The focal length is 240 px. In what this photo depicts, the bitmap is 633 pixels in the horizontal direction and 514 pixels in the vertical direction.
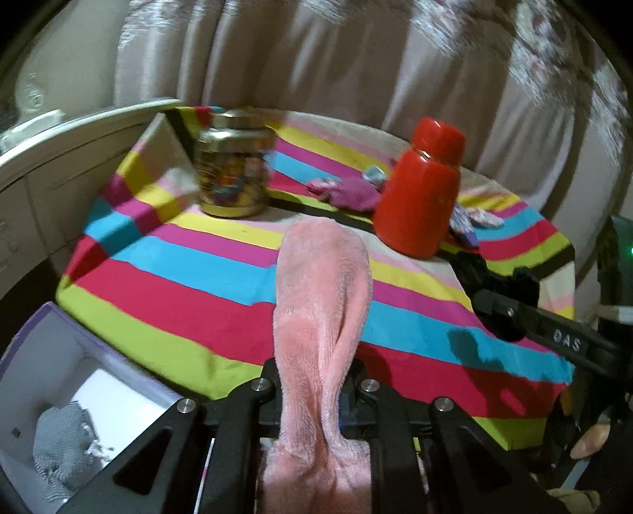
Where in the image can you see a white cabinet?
[51, 170]

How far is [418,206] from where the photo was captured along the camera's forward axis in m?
0.344

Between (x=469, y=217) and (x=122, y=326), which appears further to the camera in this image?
(x=469, y=217)

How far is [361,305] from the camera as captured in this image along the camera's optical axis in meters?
0.108

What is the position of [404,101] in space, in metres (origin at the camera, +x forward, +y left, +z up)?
(0.470, -0.227, 0.420)

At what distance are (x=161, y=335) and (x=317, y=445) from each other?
195mm

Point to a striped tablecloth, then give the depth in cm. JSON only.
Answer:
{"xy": [190, 312], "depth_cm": 22.5}

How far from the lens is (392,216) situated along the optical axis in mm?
376

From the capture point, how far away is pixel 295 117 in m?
0.543

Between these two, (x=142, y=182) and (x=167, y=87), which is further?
(x=167, y=87)

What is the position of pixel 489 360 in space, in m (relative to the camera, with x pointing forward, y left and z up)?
(0.240, -0.231, -0.119)

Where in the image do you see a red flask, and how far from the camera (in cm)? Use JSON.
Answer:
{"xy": [421, 197], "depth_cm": 33.7}

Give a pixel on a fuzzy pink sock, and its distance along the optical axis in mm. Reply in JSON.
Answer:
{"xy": [321, 300], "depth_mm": 108}

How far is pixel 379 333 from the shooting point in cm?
25.2

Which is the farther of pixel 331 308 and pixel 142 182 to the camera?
pixel 142 182

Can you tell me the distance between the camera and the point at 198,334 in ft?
0.684

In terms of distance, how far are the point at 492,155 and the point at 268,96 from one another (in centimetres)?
63.3

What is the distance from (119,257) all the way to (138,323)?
0.423 feet

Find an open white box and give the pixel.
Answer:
[60,379]

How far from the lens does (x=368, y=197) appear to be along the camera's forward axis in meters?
0.463

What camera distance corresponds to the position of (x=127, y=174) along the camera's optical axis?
0.926 feet

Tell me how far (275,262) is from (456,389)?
267 millimetres
